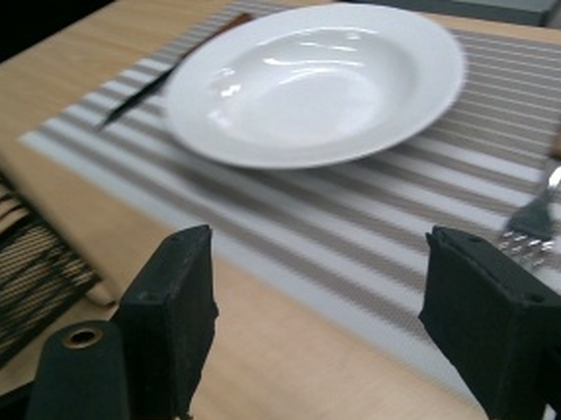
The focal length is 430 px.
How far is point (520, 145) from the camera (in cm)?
26.3
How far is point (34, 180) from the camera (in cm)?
32.9
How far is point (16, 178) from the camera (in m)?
0.335
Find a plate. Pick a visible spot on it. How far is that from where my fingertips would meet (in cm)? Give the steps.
Where the fingertips would meet: at (316, 258), depth ≈ 11.2 cm
Plate: at (313, 83), depth ≈ 33.9 cm
Ahead = object depth − fingertip depth = 33.9 − 11.2 = 22.7 cm
Right of the fingertips ≈ 1.6 cm
Down from the fingertips ≈ -12.7 cm
Total distance = √(ahead² + right² + down²) = √(22.7² + 1.6² + (-12.7)²) = 26.1 cm
